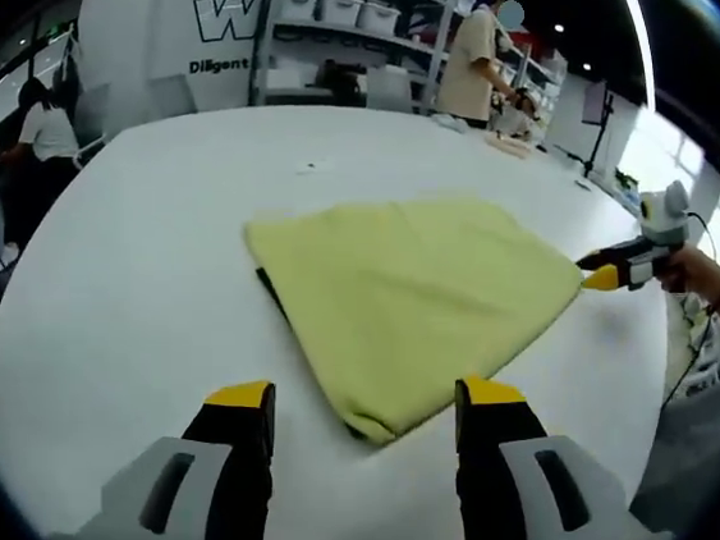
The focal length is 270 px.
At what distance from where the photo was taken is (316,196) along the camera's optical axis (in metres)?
0.318

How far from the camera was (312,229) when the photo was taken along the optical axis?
0.258m

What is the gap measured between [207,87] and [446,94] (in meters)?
1.926

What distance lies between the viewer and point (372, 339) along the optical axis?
0.179 meters

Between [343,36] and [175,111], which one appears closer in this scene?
[175,111]

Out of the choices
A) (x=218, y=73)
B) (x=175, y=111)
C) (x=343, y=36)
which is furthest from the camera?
(x=343, y=36)

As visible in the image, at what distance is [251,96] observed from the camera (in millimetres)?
1920

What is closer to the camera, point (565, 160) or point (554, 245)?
point (554, 245)

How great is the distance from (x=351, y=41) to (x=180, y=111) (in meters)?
1.760

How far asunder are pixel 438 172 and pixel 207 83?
2305 millimetres

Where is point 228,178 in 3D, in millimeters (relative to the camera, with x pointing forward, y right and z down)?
(326, -181, -124)

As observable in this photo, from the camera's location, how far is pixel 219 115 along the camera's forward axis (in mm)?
629

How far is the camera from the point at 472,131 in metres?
1.083

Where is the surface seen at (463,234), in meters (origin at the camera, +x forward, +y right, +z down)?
(0.302, 0.122, -0.041)

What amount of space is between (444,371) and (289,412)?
10.3cm

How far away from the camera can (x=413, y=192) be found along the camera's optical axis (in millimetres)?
376

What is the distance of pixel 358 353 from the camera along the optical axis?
0.554 ft

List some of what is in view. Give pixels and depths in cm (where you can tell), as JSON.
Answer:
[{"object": "white table", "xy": [125, 277]}, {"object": "person", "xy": [477, 59], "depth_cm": 92.8}]
